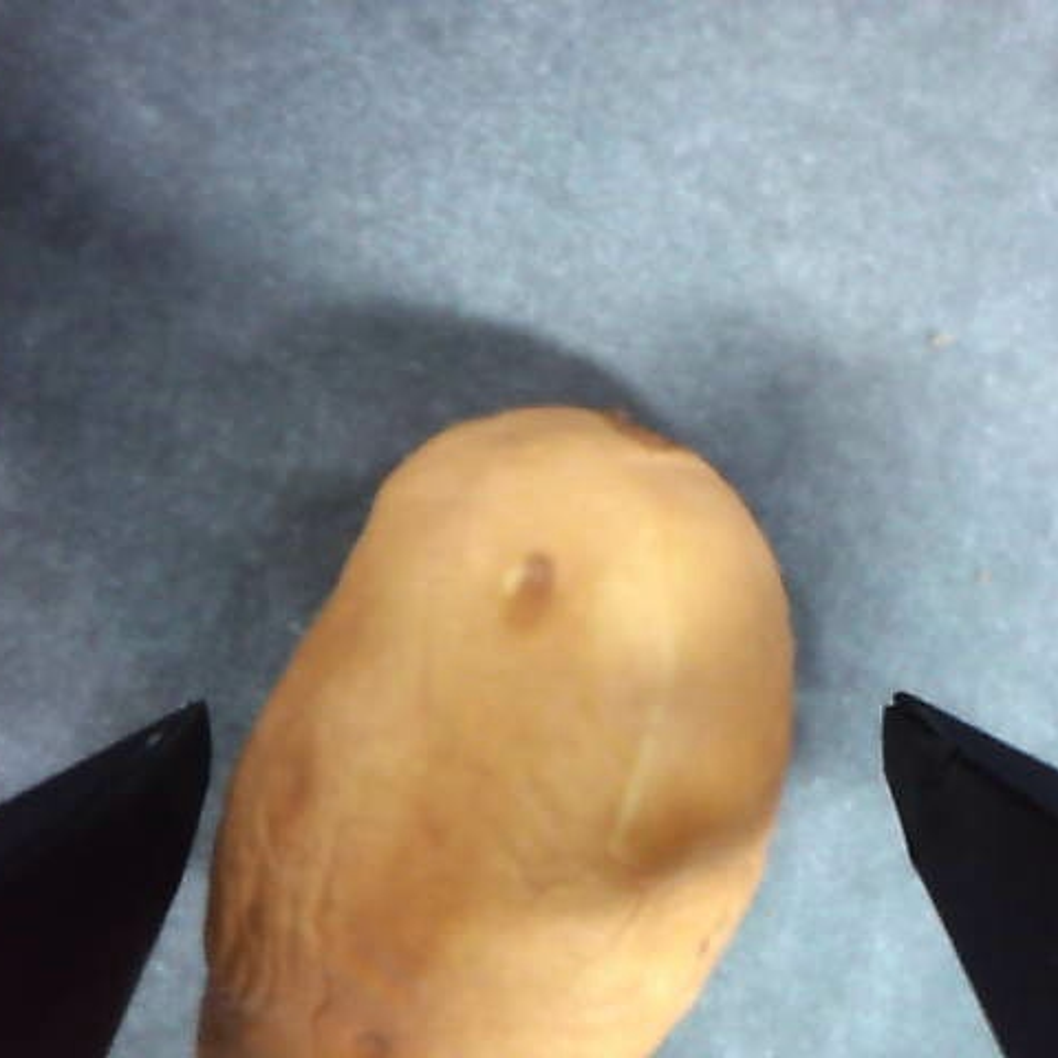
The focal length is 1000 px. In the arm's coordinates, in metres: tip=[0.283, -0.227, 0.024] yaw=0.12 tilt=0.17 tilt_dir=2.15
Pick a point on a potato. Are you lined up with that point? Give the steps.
Potato: pixel (521, 730)
Going straight down, the gripper lands at: (549, 732)
Offset right in the picture ≈ 0.000 m
Offset up in the picture ≈ 0.015 m
Picture right, in the arm's axes = (cos(yaw), sin(yaw)) = (cos(0.12), sin(0.12)) = (0.993, 0.120)
Picture up, in the arm's axes = (-sin(yaw), cos(yaw)) = (-0.120, 0.993)
Move = offset right × picture right + offset up × picture up = 0.000 × (0.993, 0.120) + 0.015 × (-0.120, 0.993) = (-0.002, 0.015) m
New position = tip + move = (0.283, -0.227) + (-0.002, 0.015) = (0.281, -0.212) m
Distance to move = √((-0.002)² + 0.015²) = 0.015 m
Lined up (within 0.02 m)? 0.015 < 0.02, so yes
